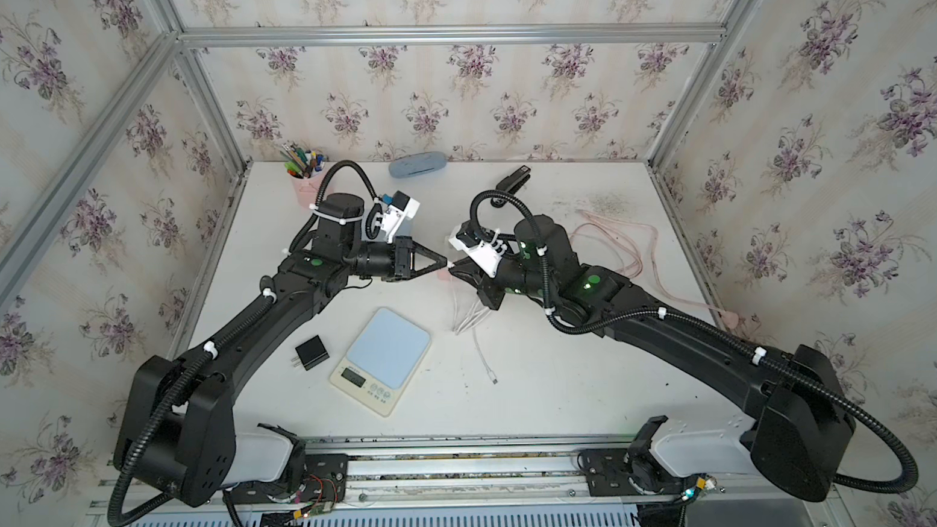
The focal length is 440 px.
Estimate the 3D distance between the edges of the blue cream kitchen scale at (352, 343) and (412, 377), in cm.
13.6
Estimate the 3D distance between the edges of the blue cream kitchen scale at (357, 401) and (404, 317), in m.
0.178
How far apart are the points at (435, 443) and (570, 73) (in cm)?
86.5
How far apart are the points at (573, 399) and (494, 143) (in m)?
0.676
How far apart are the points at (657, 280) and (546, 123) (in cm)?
48.5
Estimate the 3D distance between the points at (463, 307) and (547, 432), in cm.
27.7
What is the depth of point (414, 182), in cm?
118.6
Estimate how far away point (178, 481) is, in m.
0.408
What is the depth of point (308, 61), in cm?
103.1
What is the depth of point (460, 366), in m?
0.866
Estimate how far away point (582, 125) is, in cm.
118.7
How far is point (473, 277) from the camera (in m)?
0.688
